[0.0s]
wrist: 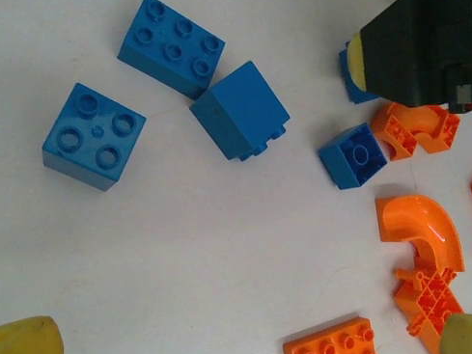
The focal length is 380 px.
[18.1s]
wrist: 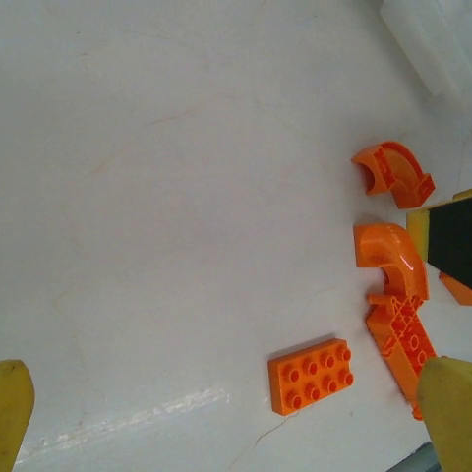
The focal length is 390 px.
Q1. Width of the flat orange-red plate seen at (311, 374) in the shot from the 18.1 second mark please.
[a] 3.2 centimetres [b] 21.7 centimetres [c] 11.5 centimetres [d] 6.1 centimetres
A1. a

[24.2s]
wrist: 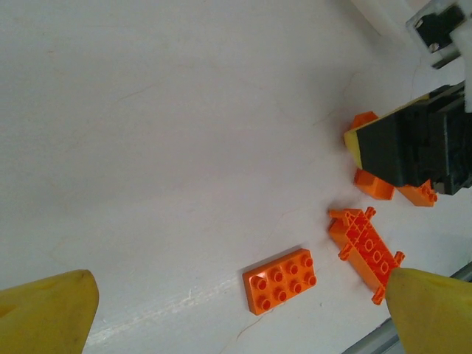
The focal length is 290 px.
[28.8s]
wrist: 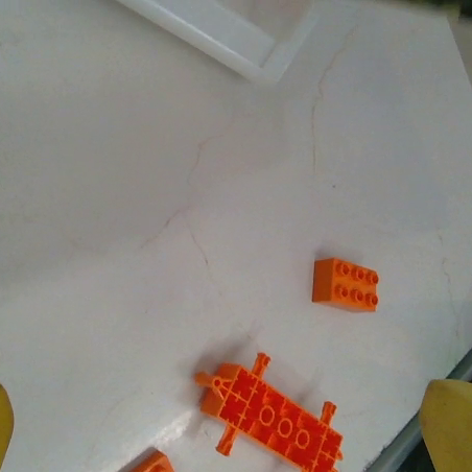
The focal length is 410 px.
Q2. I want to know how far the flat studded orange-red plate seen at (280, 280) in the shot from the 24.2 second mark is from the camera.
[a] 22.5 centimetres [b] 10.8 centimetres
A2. a

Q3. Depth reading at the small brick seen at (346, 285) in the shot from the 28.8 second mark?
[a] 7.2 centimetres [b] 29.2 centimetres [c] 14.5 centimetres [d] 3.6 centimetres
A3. b

